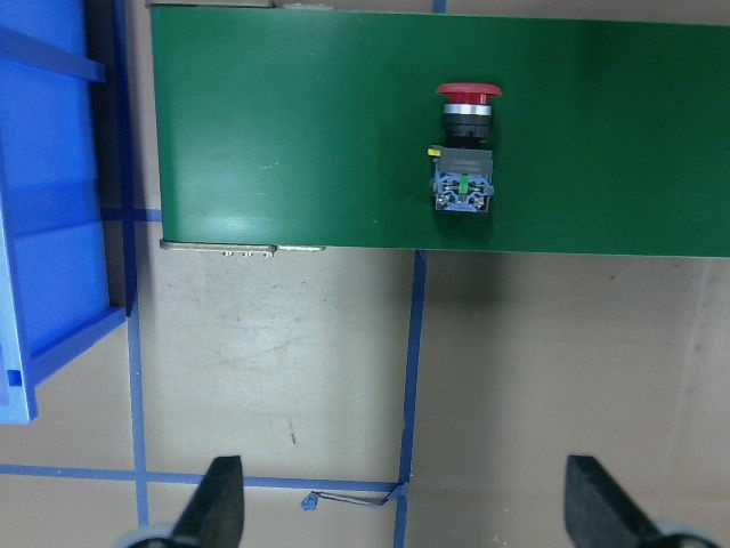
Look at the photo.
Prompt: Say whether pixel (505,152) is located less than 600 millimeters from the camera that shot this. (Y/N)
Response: Y

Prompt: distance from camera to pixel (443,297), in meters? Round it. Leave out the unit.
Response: 0.44

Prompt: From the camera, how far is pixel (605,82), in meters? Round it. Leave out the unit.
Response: 0.34

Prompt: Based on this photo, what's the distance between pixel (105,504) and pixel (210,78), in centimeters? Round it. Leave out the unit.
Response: 39

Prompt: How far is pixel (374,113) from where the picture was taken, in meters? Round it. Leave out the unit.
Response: 0.35

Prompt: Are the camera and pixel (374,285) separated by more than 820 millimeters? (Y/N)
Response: N

